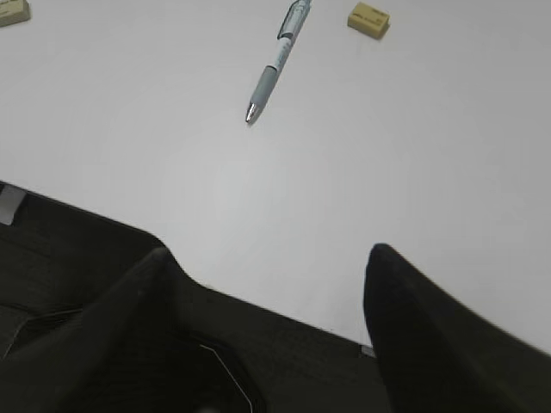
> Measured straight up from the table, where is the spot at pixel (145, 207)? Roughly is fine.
0 millimeters
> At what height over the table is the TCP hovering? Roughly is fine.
189 millimeters
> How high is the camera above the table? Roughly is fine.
312 millimeters
